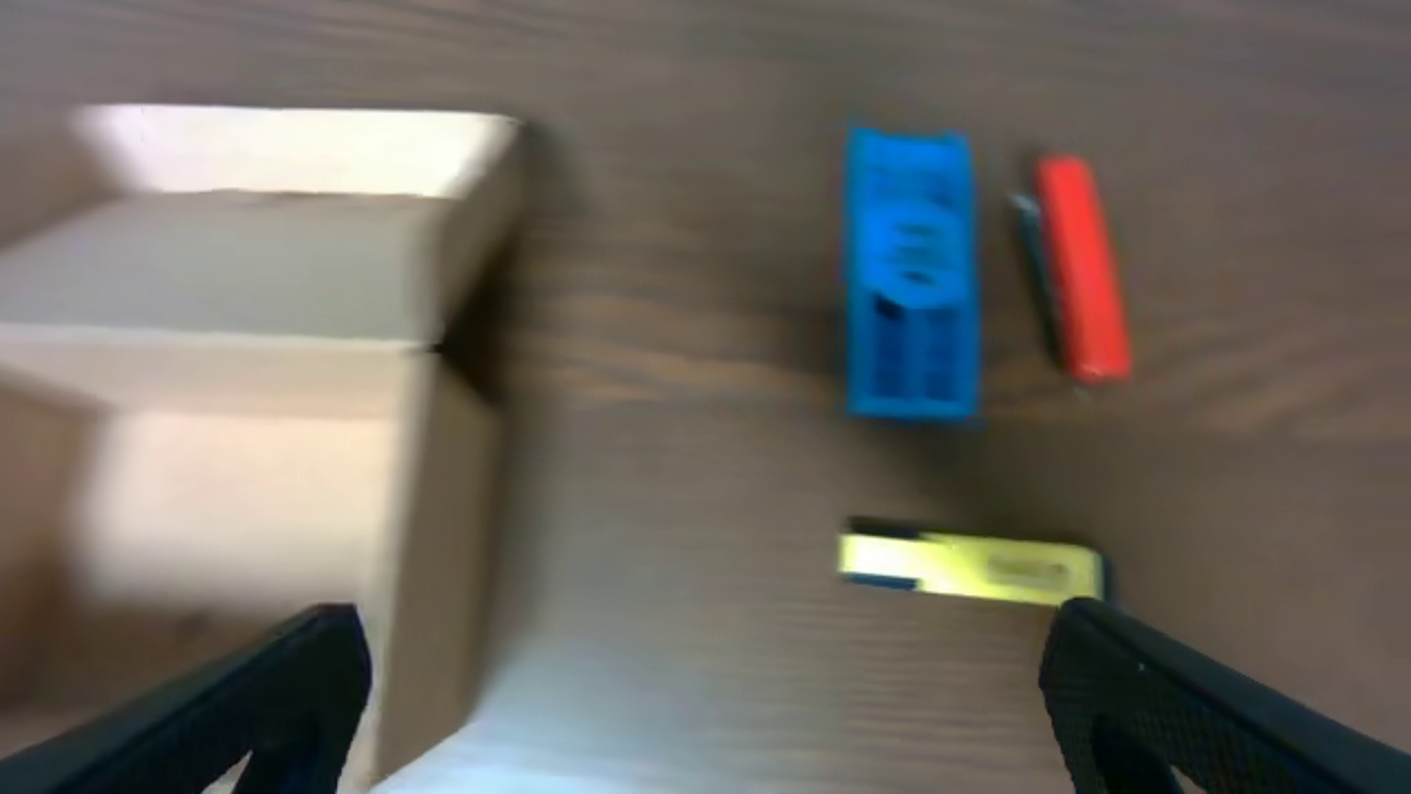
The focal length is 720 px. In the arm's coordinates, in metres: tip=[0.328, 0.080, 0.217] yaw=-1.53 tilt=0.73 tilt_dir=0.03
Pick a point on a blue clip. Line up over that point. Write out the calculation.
Blue clip: at (911, 270)
Going straight down, the gripper lands at: (697, 627)
Offset right in the picture ≈ 0.095 m
Offset up in the picture ≈ 0.155 m
Picture right, in the arm's axes = (cos(yaw), sin(yaw)) = (cos(-1.53), sin(-1.53)) = (0.041, -0.999)
Picture up, in the arm's axes = (-sin(yaw), cos(yaw)) = (0.999, 0.041)
Move = offset right × picture right + offset up × picture up = 0.095 × (0.041, -0.999) + 0.155 × (0.999, 0.041) = (0.159, -0.089) m
New position = tip + move = (0.328, 0.080) + (0.159, -0.089) = (0.487, -0.009) m
Length of the move = √(0.159² + (-0.089)²) = 0.182 m
Lined up already (within 0.02 m)? 0.182 ≥ 0.02, so no
